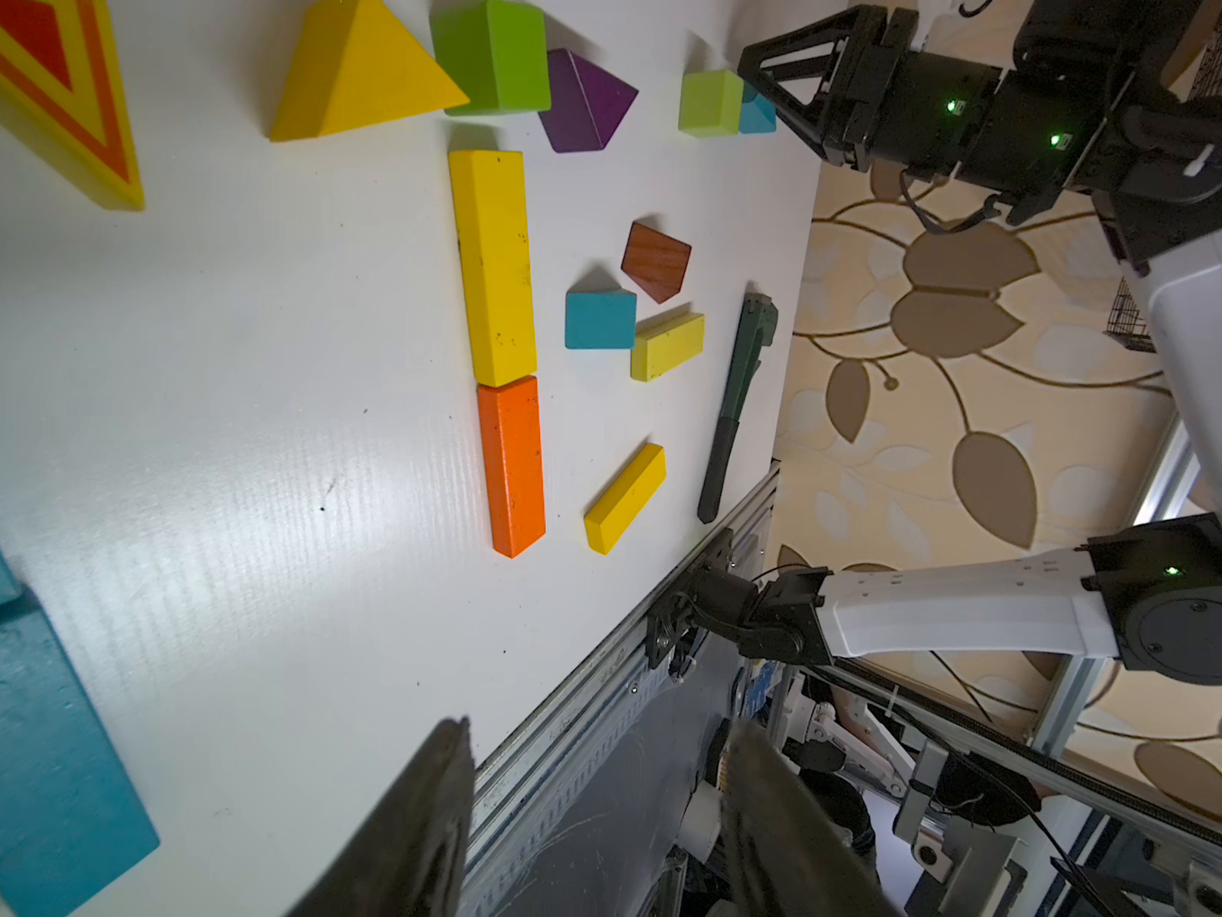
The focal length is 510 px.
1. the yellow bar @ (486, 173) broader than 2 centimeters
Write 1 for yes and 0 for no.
1
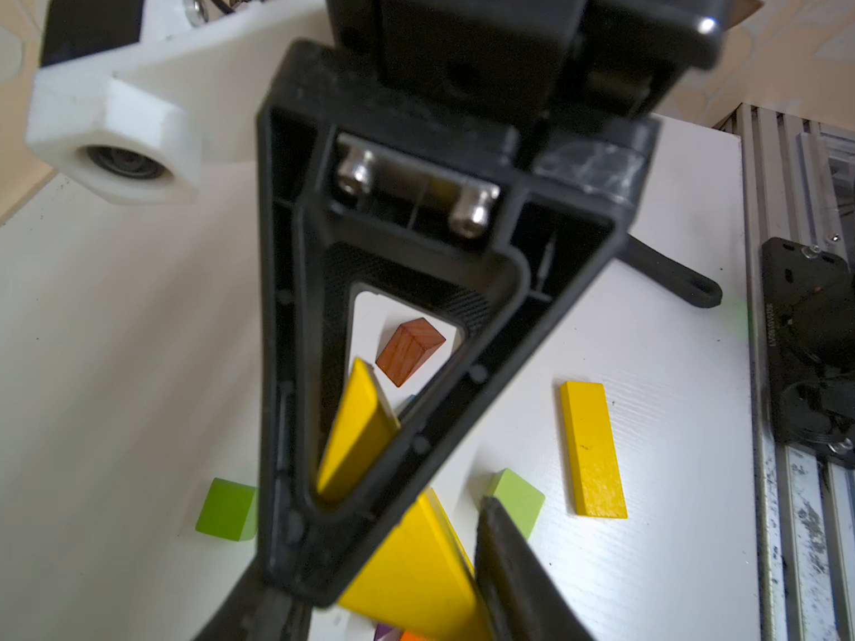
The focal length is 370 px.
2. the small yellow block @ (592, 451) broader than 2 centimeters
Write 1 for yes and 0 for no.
1
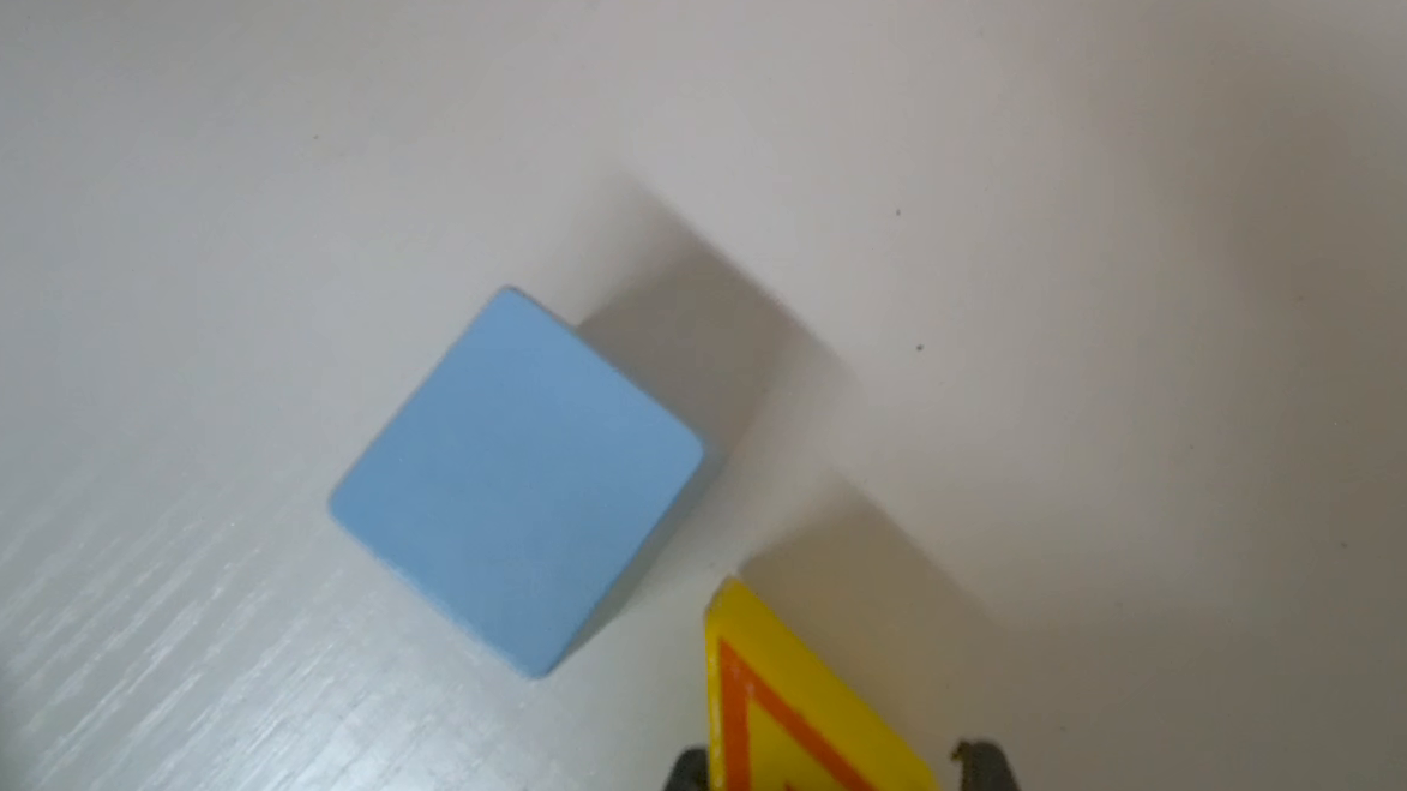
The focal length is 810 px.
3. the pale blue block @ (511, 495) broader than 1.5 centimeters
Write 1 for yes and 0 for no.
1
